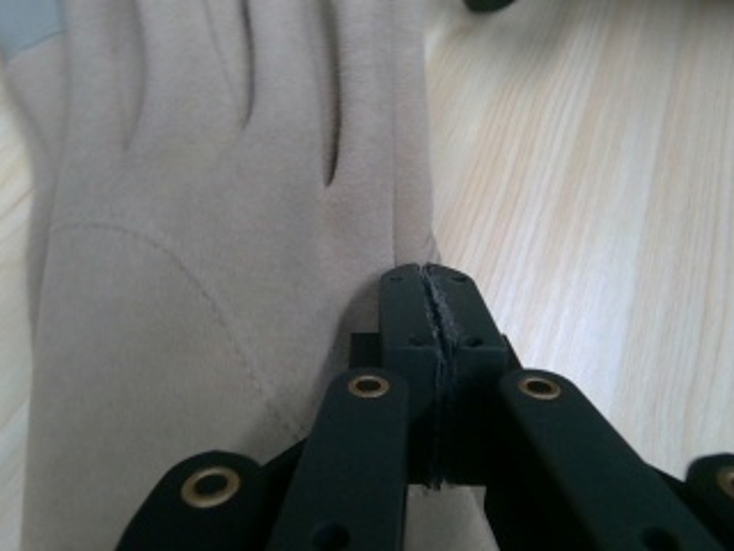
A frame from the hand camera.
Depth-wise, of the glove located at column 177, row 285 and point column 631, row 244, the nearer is the glove located at column 177, row 285.
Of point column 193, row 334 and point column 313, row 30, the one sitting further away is point column 313, row 30.
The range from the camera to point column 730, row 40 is 7.7 inches.
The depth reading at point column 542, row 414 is 2.5 inches.
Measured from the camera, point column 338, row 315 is 4.1 inches away.
